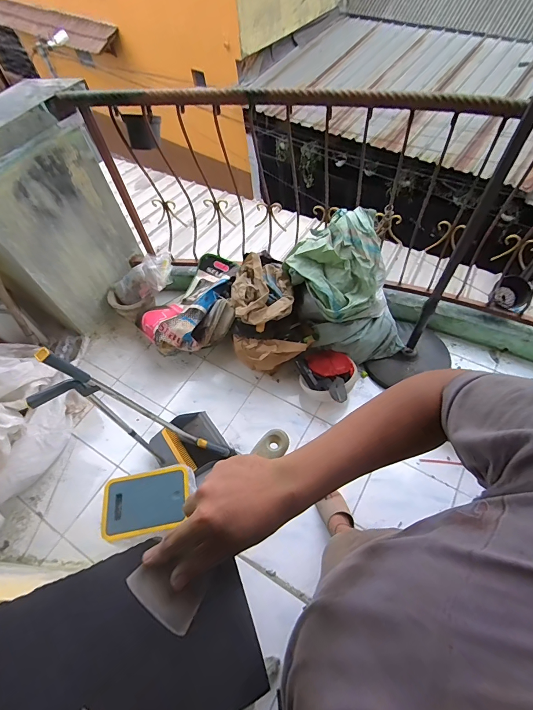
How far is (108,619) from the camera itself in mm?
300

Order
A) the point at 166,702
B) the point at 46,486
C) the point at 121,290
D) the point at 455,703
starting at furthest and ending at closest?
the point at 121,290 > the point at 46,486 > the point at 166,702 > the point at 455,703

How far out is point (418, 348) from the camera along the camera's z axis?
1530mm

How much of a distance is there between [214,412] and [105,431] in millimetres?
470

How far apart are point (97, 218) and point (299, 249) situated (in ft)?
3.053

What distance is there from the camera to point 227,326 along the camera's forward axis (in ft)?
5.005

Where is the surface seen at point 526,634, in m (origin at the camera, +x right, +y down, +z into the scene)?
(0.126, 0.135, 0.168)

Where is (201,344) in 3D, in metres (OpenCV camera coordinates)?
(-0.297, -0.047, 1.597)

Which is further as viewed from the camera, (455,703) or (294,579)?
(294,579)

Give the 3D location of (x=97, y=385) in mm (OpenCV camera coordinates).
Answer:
(-405, 74, 834)

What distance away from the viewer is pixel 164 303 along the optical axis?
5.989 feet

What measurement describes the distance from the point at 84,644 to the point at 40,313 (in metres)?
1.777

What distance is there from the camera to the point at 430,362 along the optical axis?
5.013ft

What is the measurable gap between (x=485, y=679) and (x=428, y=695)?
3.6 centimetres

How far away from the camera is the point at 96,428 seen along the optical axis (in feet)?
4.910

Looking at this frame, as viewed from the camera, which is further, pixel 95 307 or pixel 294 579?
pixel 95 307

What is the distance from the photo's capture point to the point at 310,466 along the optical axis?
1.101 feet

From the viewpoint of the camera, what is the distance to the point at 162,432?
135.8 cm

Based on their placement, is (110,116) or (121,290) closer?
(110,116)

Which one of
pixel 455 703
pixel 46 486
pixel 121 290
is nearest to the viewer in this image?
pixel 455 703

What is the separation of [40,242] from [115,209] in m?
0.396

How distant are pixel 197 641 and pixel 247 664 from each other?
0.047m

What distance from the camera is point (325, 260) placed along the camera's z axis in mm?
1327
